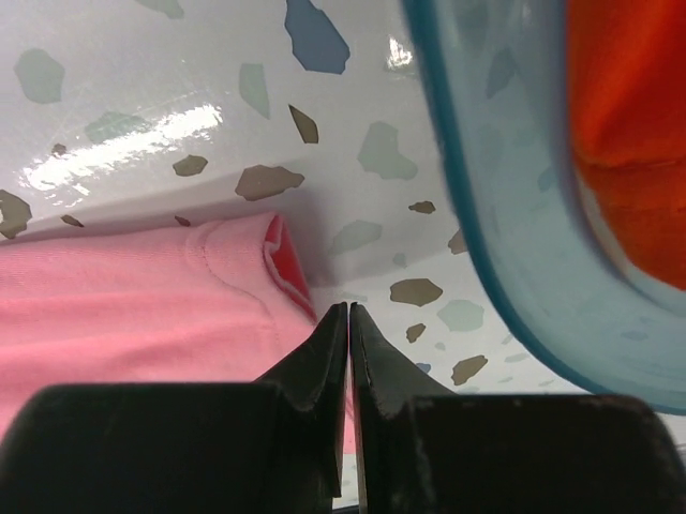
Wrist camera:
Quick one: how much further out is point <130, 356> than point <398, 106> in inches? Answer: 2.3 inches.
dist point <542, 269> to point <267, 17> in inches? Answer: 5.0 inches.
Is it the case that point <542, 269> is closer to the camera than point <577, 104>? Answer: No.
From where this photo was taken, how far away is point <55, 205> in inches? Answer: 5.1 inches.
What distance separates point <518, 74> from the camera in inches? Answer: 4.3 inches.
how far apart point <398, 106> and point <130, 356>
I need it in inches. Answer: 5.7 inches.
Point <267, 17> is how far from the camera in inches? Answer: 3.9 inches.
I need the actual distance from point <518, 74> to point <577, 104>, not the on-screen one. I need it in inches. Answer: 0.8 inches.
